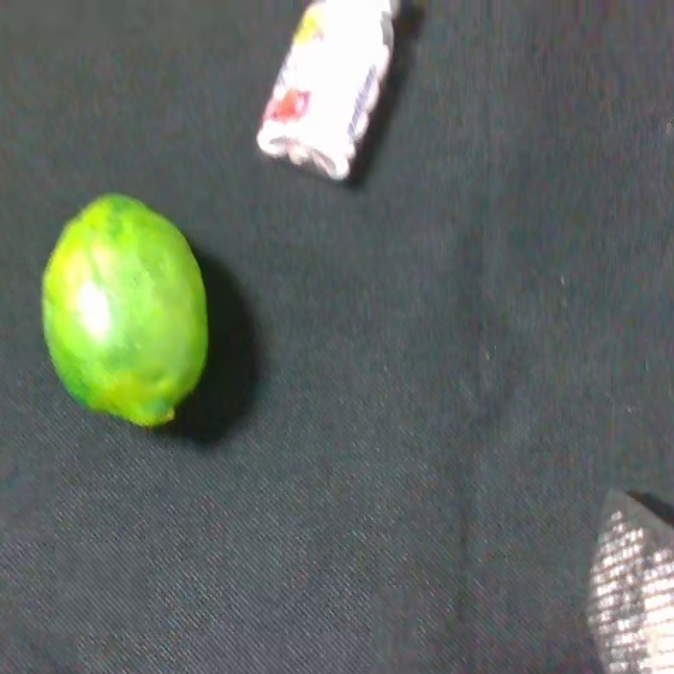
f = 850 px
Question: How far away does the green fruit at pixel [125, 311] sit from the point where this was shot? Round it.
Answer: about 31 centimeters

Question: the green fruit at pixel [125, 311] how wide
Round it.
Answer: about 6 centimeters

